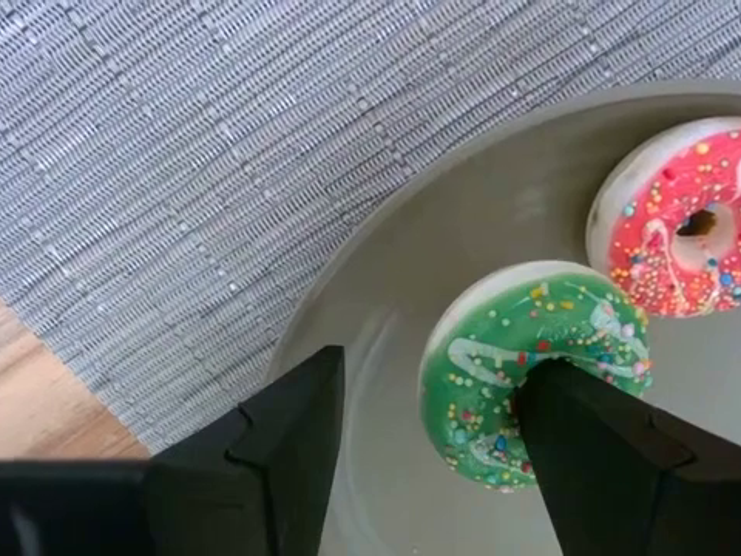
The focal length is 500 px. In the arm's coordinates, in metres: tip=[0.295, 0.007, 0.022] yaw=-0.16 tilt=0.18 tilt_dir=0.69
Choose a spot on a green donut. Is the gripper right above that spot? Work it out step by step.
Green donut: pixel (485, 380)
Going straight down, the gripper lands at: (434, 369)
Gap right in the image ≈ 0.009 m
Gap up in the image ≈ 0.001 m
Image right, in the arm's axes = (cos(yaw), sin(yaw)) = (cos(-0.16), sin(-0.16)) = (0.987, -0.159)
Image up, in the arm's axes = (-sin(yaw), cos(yaw)) = (0.159, 0.987)
Move = gap right × image right + gap up × image up = 0.009 × (0.987, -0.159) + 0.001 × (0.159, 0.987) = (0.009, 0.000) m
Goal = tip + move = (0.295, 0.007) + (0.009, 0.000) = (0.304, 0.007) m
Distance to move = √(0.009² + 0.000²) = 0.009 m
Lined up (within 0.02 m)? 0.009 < 0.02, so yes
